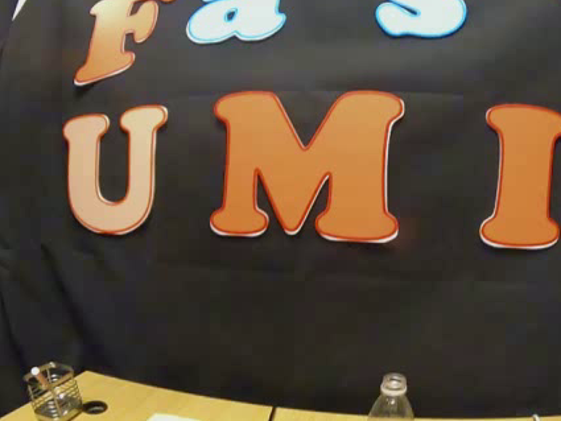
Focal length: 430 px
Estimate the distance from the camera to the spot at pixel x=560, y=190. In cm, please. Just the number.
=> 71.0
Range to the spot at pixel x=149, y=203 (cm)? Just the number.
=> 91.1
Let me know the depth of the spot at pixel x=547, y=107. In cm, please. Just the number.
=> 71.2
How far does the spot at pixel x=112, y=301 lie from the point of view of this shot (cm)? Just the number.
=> 93.7
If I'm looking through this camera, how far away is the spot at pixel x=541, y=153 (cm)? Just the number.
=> 71.6
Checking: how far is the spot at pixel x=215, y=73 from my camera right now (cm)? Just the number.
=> 89.1
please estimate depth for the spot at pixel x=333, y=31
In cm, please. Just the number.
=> 82.9
